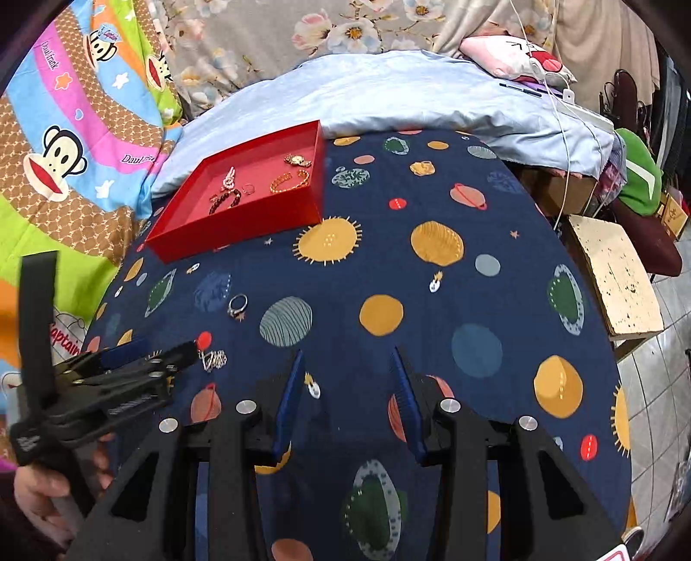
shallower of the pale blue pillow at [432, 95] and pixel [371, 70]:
The pale blue pillow at [432, 95]
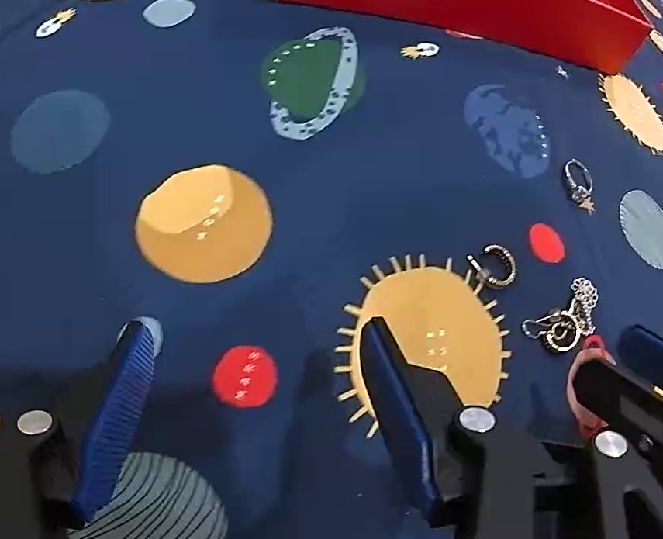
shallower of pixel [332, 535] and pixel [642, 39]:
Pixel [332, 535]
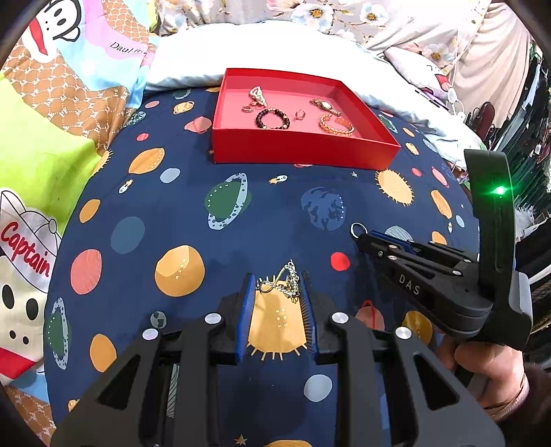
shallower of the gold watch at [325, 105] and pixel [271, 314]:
Pixel [271, 314]
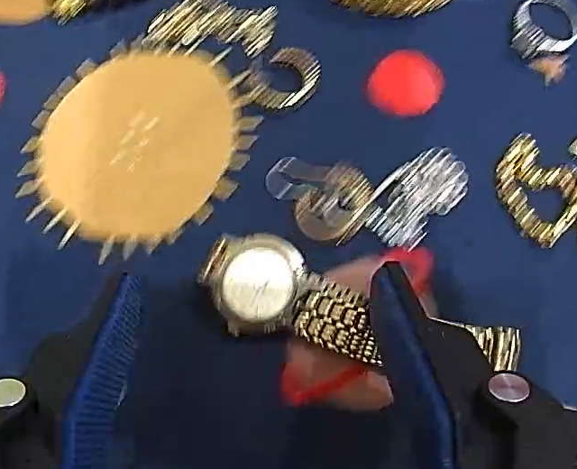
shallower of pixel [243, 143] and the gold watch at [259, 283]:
The gold watch at [259, 283]
